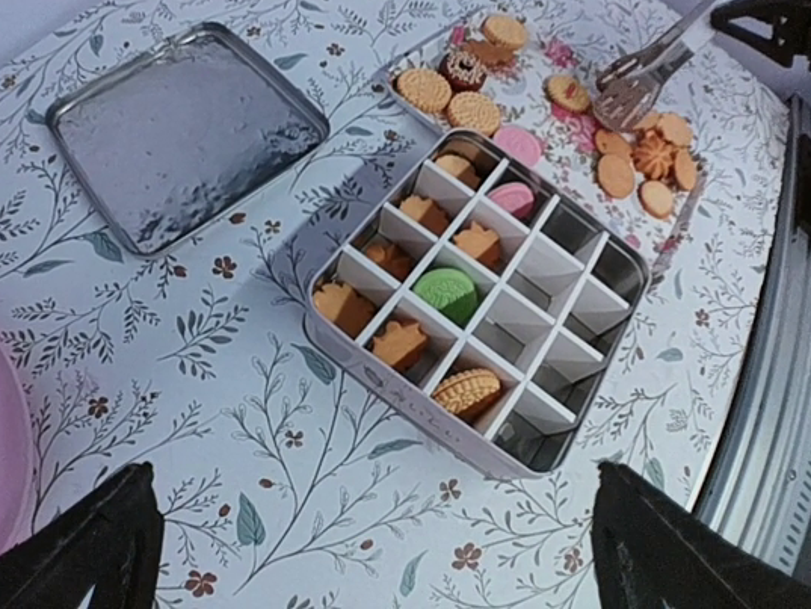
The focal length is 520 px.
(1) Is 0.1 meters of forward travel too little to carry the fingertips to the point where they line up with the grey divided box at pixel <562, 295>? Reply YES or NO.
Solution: YES
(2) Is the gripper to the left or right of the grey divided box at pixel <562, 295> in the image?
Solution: left
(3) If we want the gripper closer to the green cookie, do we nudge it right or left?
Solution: right
